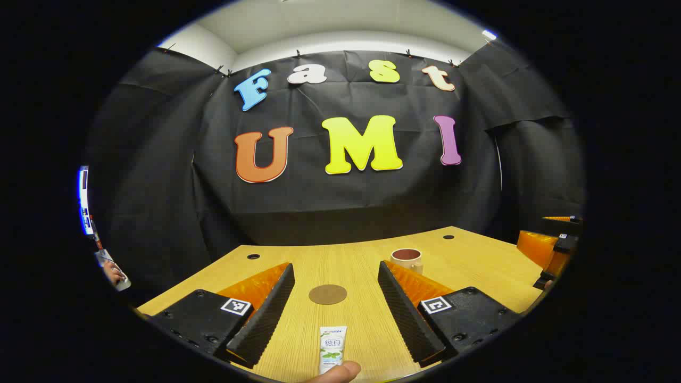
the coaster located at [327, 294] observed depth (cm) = 33.4
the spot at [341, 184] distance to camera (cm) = 69.4
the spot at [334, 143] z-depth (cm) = 70.1
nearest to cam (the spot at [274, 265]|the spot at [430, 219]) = spot at [274, 265]
